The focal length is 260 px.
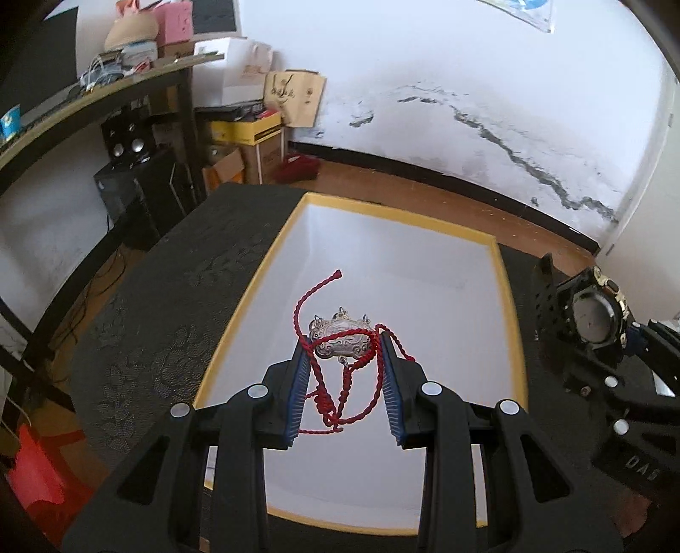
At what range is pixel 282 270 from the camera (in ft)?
0.898

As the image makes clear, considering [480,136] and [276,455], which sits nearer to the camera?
[276,455]

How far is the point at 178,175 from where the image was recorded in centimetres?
82.5

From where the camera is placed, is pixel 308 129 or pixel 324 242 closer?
pixel 324 242

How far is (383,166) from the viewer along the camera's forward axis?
1504 mm

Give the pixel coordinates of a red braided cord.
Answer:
[340,343]

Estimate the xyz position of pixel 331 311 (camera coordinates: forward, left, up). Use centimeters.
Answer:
(31.7, 1.1, -4.3)

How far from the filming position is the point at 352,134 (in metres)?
1.414

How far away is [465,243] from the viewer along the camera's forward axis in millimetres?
297

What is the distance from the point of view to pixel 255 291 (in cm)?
21.0

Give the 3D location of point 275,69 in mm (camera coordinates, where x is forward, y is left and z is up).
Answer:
(1176, 398, 1255)

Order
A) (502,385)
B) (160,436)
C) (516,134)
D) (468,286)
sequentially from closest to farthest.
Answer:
1. (160,436)
2. (502,385)
3. (468,286)
4. (516,134)

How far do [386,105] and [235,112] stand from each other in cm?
84.1

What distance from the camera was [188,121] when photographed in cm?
62.4

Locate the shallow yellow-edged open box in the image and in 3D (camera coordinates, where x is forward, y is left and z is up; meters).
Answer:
(506, 300), at (0.223, -0.167, -0.024)

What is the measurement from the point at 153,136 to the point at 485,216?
5.595 feet

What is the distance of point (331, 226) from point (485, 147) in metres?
1.410

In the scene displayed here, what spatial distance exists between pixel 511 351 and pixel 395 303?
16.6 cm

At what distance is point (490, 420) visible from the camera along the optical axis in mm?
63
